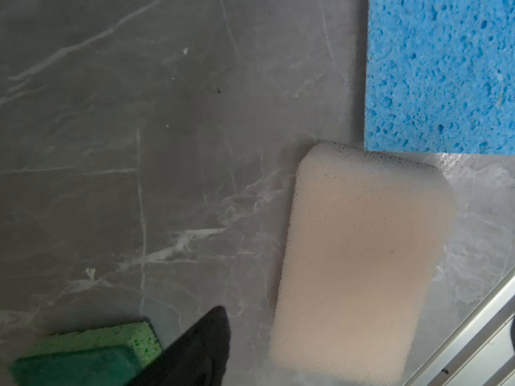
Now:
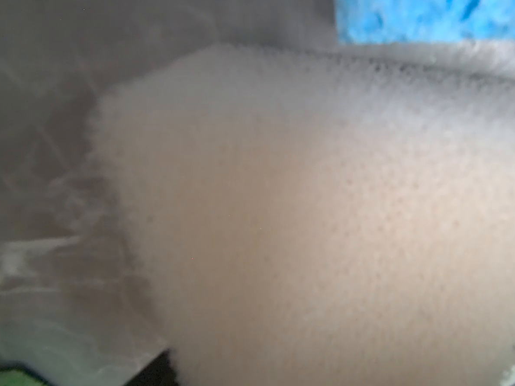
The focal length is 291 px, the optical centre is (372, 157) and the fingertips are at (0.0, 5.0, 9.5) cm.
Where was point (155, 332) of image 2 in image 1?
[241, 295]
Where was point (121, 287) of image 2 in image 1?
[234, 261]
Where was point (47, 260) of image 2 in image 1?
[201, 241]
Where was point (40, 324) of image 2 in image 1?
[175, 286]
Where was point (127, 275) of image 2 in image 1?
[240, 253]
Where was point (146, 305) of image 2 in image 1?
[242, 274]
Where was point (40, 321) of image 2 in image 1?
[177, 284]
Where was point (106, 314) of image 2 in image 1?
[217, 281]
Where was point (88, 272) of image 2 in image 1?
[219, 250]
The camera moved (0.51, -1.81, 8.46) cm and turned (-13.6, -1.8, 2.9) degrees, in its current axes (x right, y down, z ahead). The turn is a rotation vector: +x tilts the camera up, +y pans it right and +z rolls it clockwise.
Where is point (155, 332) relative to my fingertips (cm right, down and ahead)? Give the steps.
Match in image 1: (241, 295)
Lens distortion: small
Corrected for the turn = (241, 295) rotated by (13.6, 1.8, -2.9) degrees = (266, 222)
Shift in x = 266 - 155 = 111 px
Pixels from centre = 266 - 372 = -106 px
Depth = (focal length * move right - pixels from centre * move ahead) / shift = (291 * 0.51 - (-106) * 8.46) / 111 = (148.41 - (-896.76)) / 111 = 1045.17 / 111 = 9.4 cm
Right of the camera ≈ -7.0 cm
Down from the camera ≈ 5.3 cm
From the fingertips = (right, down, depth) - fingertips = (-7.0, 5.3, 9.4) - (0.0, 5.0, 9.5) = (-7.0, 0.3, -0.1) cm
Would closing now pinch that exact spot? no
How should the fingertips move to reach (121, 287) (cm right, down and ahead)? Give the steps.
Match in image 1: (234, 261)
Lens distortion: small
Corrected for the turn = (234, 261) rotated by (13.6, 1.8, -2.9) degrees = (256, 193)
Shift in x = 256 - 121 = 135 px
Pixels from centre = 256 - 372 = -116 px
Depth = (focal length * move right - pixels from centre * move ahead) / shift = (291 * 0.51 - (-116) * 8.46) / 135 = (148.41 - (-981.36)) / 135 = 1129.77 / 135 = 8.4 cm
Right of the camera ≈ -7.2 cm
Down from the camera ≈ 3.5 cm
From the fingertips = (right, down, depth) - fingertips = (-7.2, 3.5, 8.4) - (0.0, 5.0, 9.5) = (-7.2, -1.5, -1.1) cm
Would closing now pinch that exact spot? no
